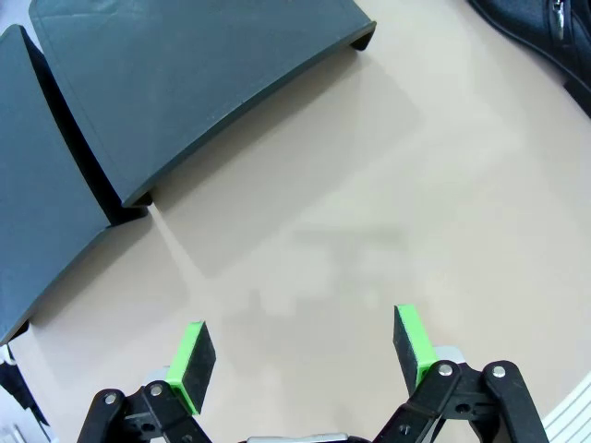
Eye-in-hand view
* **the spot at (x=191, y=134) depth estimate:** 20 cm
* **camera range to the spot at (x=248, y=398):** 24 cm
* **depth at the spot at (x=48, y=369):** 28 cm
* **the spot at (x=138, y=65) depth:** 20 cm
* **estimated depth of the spot at (x=423, y=145):** 24 cm
* **camera depth of the spot at (x=102, y=125):** 20 cm
* **the spot at (x=472, y=63) depth (from camera):** 24 cm
